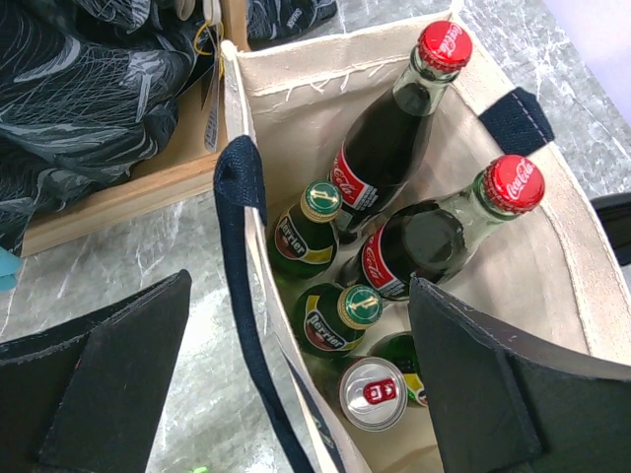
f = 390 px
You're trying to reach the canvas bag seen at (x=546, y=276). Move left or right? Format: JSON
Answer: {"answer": "right"}
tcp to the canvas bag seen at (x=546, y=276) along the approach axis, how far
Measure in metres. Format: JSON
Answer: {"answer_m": 0.055}
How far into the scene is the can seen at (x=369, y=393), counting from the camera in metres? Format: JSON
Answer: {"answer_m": 0.281}
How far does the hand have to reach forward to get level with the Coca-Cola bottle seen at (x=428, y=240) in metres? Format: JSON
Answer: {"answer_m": 0.068}
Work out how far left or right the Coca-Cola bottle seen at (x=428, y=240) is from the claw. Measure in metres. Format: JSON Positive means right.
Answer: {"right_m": 0.074}
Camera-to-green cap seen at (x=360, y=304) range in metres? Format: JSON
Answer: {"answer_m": 0.243}
